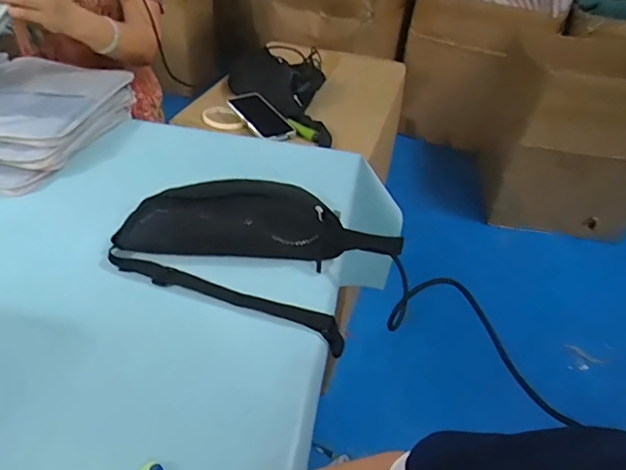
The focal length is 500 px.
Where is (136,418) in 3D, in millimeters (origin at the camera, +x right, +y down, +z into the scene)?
(-165, 172, 470)

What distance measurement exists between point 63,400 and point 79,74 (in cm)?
63.8

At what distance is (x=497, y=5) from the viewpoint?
2004 millimetres

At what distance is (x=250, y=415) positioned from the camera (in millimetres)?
472

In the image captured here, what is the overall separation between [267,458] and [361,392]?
0.80 meters

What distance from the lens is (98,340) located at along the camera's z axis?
51.9 centimetres

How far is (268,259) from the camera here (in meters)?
0.63

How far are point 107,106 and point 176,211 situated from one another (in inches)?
13.70

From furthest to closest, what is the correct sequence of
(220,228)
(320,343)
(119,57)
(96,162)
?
1. (119,57)
2. (96,162)
3. (220,228)
4. (320,343)

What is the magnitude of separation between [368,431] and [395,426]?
0.213 ft

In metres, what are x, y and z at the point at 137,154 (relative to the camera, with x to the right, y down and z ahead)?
(-0.287, -0.132, 0.818)

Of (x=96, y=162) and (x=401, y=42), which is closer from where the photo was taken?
(x=96, y=162)

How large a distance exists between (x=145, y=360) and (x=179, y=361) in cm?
3.4

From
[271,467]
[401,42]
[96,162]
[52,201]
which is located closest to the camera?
[271,467]

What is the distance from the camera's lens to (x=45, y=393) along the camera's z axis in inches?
18.97

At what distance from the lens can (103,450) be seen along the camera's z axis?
17.73 inches

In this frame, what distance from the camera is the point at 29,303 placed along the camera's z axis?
1.801 feet

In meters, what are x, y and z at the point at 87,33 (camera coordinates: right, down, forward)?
(-0.385, -0.344, 0.854)

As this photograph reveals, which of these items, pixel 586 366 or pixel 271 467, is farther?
pixel 586 366

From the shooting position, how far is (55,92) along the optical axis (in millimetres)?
847

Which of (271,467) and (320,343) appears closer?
(271,467)

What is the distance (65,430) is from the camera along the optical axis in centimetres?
45.9

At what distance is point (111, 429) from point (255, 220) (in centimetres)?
27.8
